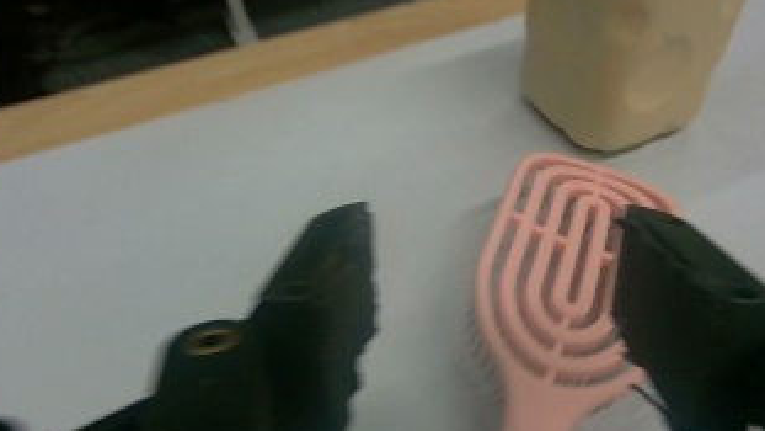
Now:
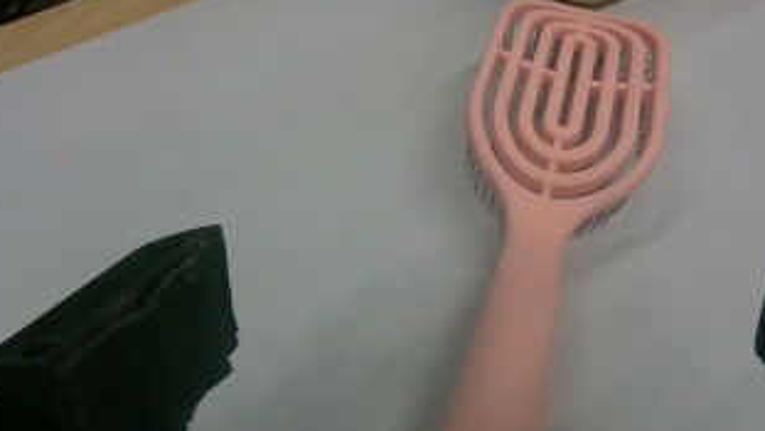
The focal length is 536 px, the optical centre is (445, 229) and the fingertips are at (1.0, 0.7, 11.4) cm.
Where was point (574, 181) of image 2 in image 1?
[580, 367]
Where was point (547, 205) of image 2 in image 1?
[549, 392]
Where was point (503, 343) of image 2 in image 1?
out of view
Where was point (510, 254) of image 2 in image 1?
out of view
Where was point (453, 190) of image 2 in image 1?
[452, 349]
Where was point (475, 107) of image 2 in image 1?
[484, 273]
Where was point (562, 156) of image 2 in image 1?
[569, 337]
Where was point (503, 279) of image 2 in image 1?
out of view
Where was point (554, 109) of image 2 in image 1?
[564, 282]
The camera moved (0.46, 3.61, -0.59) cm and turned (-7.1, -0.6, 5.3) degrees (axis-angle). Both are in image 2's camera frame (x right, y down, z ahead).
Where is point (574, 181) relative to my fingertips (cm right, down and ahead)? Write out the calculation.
In image 1: (580, 367)
Lens distortion: small
With the camera's turn undone = (580, 367) rotated by (7.1, 0.6, -5.3) degrees = (592, 285)
Parallax in y = 285 - 181 = 104 px
Pixels from centre = 285 - 229 = 56 px
Depth = (focal length × move down - pixels from centre × move ahead) / parallax = (536 × 3.61 - 56 × (-0.59)) / 104 = (1934.96 - (-33.04)) / 104 = 1968 / 104 = 18.9 cm
Right of the camera = (x - centre x) × depth / focal length = (574 - 445) × 18.9 / 536 = 4.5 cm
Down from the camera = (y - centre y) × depth / focal length = (181 - 229) × 18.9 / 536 = -1.7 cm
From the fingertips = (right, down, depth) - fingertips = (4.5, -1.7, 18.9) - (1.0, 0.7, 11.4) = (3.5, -2.4, 7.5) cm
Between the fingers? no
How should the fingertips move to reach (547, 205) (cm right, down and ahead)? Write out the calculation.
In image 1: (549, 392)
Lens distortion: small
With the camera's turn undone = (549, 392) rotated by (7.1, 0.6, -5.3) degrees = (563, 312)
Parallax in y = 312 - 205 = 107 px
Pixels from centre = 312 - 229 = 83 px
Depth = (focal length × move down - pixels from centre × move ahead) / parallax = (536 × 3.61 - 83 × (-0.59)) / 107 = (1934.96 - (-48.97)) / 107 = 1983.93 / 107 = 18.5 cm
Right of the camera = (x - centre x) × depth / focal length = (547 - 445) × 18.5 / 536 = 3.5 cm
Down from the camera = (y - centre y) × depth / focal length = (205 - 229) × 18.5 / 536 = -0.8 cm
From the fingertips = (right, down, depth) - fingertips = (3.5, -0.8, 18.5) - (1.0, 0.7, 11.4) = (2.5, -1.5, 7.1) cm
Between the fingers? no
